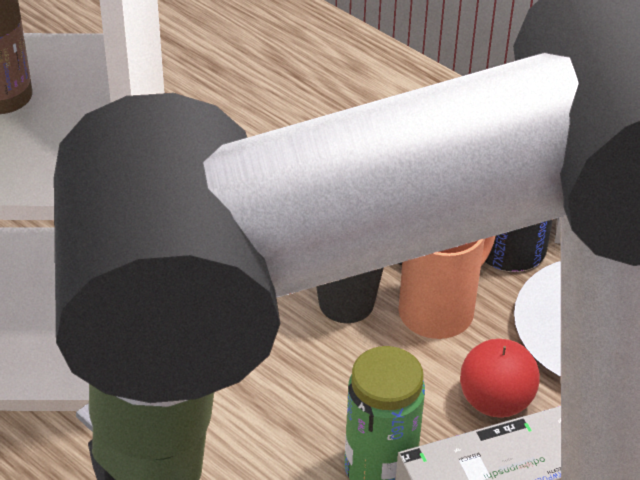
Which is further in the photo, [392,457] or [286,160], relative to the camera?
[392,457]

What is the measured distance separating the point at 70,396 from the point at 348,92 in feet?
1.704

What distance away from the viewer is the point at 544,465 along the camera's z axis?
1.211 meters

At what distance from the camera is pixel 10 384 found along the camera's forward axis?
4.376 feet

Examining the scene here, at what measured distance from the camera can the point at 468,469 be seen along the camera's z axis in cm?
120.7

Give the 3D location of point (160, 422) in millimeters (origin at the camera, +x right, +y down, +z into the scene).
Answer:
(-75, 86, 690)

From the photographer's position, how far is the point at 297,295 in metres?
1.438

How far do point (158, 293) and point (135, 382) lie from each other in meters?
0.056

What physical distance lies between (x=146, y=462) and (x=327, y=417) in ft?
2.041

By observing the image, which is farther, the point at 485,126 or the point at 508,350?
the point at 508,350

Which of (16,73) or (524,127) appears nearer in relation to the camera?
(524,127)

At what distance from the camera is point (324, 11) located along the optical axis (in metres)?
1.761

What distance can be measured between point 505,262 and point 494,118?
2.794 ft

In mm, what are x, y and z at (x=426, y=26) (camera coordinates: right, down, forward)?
(144, -289, 1988)

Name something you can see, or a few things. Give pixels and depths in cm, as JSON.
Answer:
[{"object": "jar", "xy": [382, 412], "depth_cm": 119.2}]

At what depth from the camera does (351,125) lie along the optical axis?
620 millimetres

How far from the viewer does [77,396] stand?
1.326 m

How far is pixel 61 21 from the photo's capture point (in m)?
1.738
